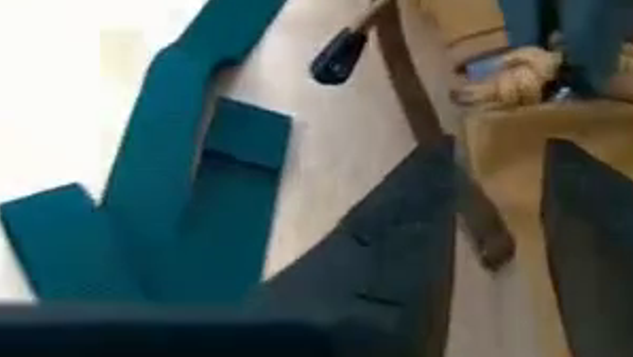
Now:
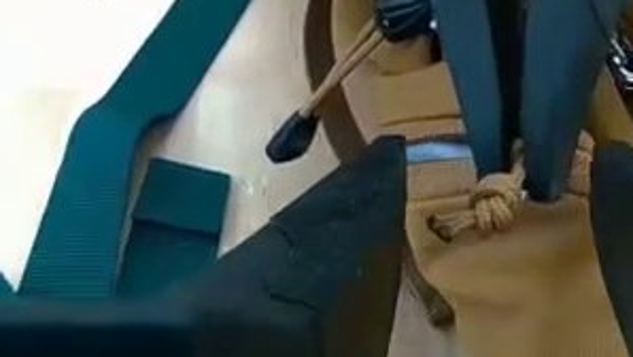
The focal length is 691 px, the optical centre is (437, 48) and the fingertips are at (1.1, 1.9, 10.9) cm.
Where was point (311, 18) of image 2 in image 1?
out of view
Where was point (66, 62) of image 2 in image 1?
[142, 8]
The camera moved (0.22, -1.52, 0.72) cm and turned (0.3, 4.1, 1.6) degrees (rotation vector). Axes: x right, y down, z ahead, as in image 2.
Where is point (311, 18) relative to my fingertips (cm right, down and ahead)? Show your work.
In image 1: out of view, so can't triangulate
Depth by eye: about 27.1 cm
Right of the camera = (x - centre x) * depth / focal length = (311 - 437) * 27.1 / 691 = -4.9 cm
Down from the camera = (y - centre y) * depth / focal length = (18 - 48) * 27.1 / 691 = -1.2 cm
Offset = (right, down, depth) - fingertips = (-4.9, -1.2, 27.1) - (1.1, 1.9, 10.9) = (-6.0, -3.1, 16.2) cm
Between the fingers? no
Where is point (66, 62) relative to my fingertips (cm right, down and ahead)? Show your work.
In image 1: (142, 8)
Lens distortion: small
With the camera's turn undone = (142, 8) rotated by (-0.3, -4.1, -1.6) degrees = (81, 20)
Disparity in y = 20 - 62 = -42 px
Pixels from centre = 20 - 48 = -28 px
Depth = (focal length * move down - pixels from centre * move ahead) / disparity = (691 * (-1.52) - (-28) * 0.72) / (-42) = (-1050.32 - (-20.16)) / (-42) = -1030.16 / (-42) = 24.5 cm
Right of the camera = (x - centre x) * depth / focal length = (66 - 437) * 24.5 / 691 = -13.2 cm
Down from the camera = (y - centre y) * depth / focal length = (62 - 48) * 24.5 / 691 = 0.5 cm
Offset = (right, down, depth) - fingertips = (-13.2, 0.5, 24.5) - (1.1, 1.9, 10.9) = (-14.3, -1.4, 13.6) cm
Between the fingers? no
